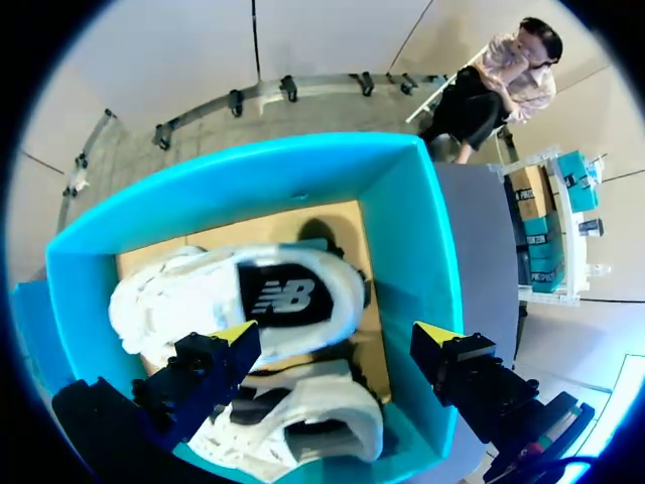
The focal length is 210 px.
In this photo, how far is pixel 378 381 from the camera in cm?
24.1

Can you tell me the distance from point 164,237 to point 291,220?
0.15 meters

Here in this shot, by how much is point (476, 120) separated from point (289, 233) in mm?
959

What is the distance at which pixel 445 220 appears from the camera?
114 mm

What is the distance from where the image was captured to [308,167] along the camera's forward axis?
129 millimetres

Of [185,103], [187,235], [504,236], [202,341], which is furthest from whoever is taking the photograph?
[185,103]

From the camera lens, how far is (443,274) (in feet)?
0.39

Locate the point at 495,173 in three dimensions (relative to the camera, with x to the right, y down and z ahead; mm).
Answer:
(311, -145, 312)

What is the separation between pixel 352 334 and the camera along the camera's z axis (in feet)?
0.78

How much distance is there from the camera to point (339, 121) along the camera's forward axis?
3.544ft

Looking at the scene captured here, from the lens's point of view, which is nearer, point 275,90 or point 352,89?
point 275,90

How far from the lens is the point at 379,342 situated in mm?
244

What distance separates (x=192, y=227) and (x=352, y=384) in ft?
0.76

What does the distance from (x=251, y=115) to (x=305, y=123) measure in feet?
1.09

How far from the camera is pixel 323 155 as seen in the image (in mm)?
115

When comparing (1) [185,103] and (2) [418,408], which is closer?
(2) [418,408]

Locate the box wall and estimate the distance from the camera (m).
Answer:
[423,262], 0.139 m

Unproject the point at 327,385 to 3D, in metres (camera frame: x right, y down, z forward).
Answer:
(-0.010, 0.137, 0.179)
